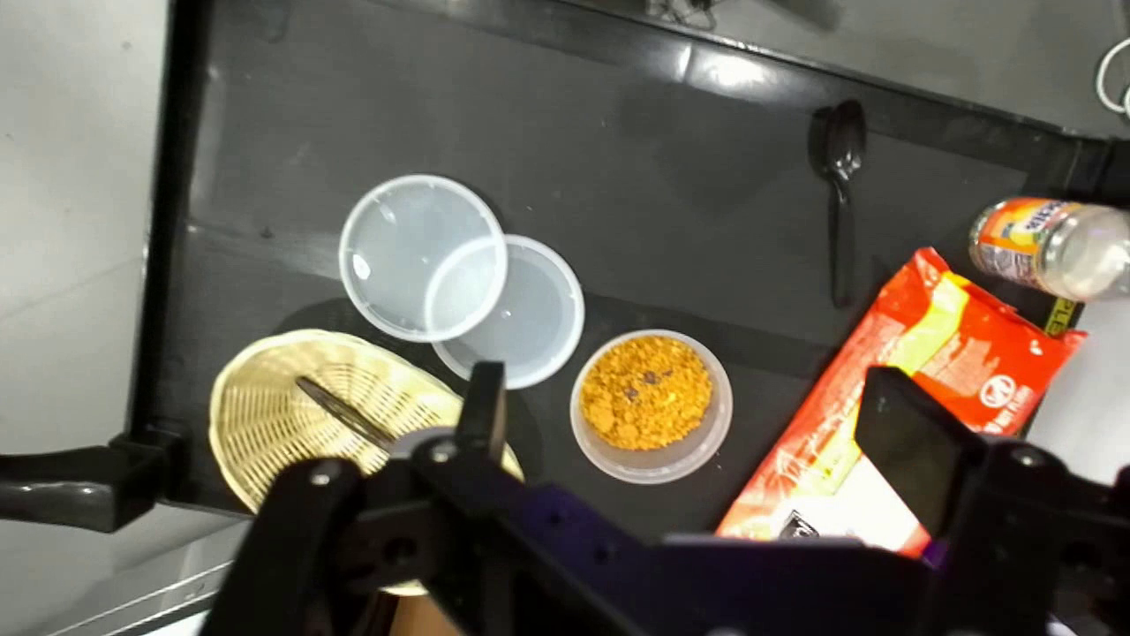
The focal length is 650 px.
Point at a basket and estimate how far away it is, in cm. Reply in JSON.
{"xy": [264, 423], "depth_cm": 47.8}
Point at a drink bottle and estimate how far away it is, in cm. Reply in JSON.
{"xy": [1032, 243], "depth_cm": 43.2}
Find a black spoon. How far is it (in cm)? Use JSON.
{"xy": [844, 193], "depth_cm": 47.4}
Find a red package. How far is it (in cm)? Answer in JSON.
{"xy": [821, 442], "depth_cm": 48.5}
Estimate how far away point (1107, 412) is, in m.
0.536
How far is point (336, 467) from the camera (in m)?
0.106
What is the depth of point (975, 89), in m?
0.464
